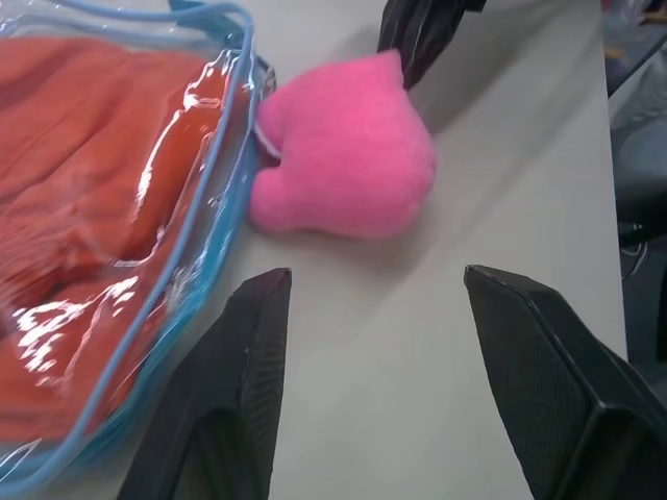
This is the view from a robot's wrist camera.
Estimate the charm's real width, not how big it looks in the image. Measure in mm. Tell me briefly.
79 mm wide.

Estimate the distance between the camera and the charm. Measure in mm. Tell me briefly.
Roughly 172 mm from the viewpoint.

